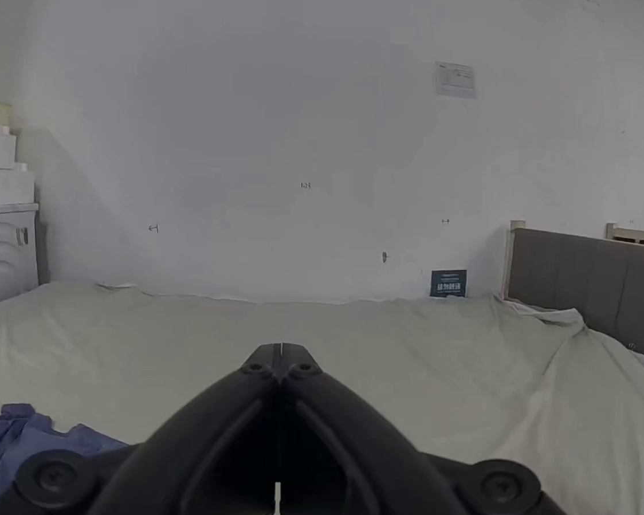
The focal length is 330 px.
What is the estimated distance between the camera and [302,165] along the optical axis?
125.7cm

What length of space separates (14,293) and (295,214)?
1266mm

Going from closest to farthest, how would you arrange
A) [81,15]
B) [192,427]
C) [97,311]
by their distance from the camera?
[192,427] < [97,311] < [81,15]

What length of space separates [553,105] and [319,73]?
1.25m

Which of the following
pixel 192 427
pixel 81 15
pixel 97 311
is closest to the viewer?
pixel 192 427

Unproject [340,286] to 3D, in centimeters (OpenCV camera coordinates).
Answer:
(7.6, 12.2, 135.1)

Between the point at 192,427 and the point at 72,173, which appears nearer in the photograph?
the point at 192,427

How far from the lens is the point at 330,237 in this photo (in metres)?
1.31

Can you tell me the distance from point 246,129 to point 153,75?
504mm

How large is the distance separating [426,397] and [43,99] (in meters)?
1.98

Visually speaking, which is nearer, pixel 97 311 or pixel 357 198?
pixel 97 311

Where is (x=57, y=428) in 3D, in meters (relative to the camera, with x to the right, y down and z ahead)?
(-0.428, 0.314, 0.381)

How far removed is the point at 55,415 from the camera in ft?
1.34

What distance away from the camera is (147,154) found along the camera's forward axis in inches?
46.83

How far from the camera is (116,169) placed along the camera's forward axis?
3.897 feet

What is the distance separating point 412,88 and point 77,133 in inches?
61.29

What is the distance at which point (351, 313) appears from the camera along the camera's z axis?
114.6 cm

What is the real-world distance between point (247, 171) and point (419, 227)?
752 mm

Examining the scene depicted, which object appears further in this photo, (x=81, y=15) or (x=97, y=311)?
(x=81, y=15)

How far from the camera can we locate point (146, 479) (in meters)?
0.05

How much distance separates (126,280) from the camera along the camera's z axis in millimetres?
1272

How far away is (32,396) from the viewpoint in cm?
42.6

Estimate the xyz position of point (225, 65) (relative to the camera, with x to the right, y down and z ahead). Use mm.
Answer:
(-393, -797, 1149)
